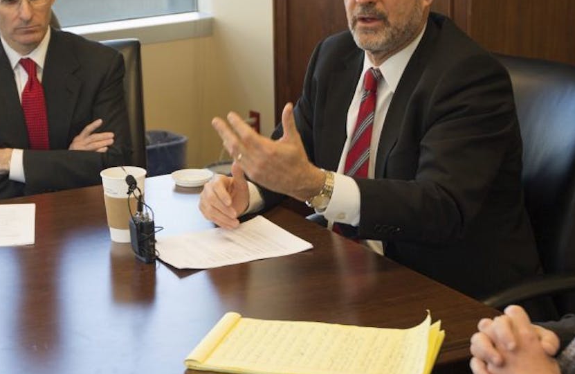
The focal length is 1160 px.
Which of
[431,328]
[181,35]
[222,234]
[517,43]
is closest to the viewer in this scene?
[431,328]

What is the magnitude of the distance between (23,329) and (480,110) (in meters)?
1.09

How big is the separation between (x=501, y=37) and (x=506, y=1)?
122 millimetres

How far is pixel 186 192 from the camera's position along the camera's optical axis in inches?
113

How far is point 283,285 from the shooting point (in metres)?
2.20

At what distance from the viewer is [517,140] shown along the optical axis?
2.58 meters

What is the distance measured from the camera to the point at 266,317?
2.04 m

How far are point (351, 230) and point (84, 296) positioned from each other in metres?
0.77

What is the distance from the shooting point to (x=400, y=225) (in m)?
2.39

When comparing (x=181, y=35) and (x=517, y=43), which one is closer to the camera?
(x=517, y=43)

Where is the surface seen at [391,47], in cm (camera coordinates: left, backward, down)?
(-24, -271, -33)

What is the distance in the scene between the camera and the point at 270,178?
7.54 feet

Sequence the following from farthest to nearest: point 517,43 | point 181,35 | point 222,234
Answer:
point 181,35 > point 517,43 > point 222,234

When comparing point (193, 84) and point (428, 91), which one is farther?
point (193, 84)

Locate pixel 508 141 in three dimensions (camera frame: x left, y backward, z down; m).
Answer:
(-0.49, -2.55, -0.10)

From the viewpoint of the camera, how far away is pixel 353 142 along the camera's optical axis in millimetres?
2772

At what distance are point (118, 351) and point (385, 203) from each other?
2.32ft

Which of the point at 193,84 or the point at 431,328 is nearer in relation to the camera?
the point at 431,328

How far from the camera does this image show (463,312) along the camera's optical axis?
2044 millimetres

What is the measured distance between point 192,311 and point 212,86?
3.78 metres

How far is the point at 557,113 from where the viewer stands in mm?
2647

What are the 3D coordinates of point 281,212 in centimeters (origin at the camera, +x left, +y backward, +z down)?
(1, -271, 6)

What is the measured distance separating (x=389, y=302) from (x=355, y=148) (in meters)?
0.73
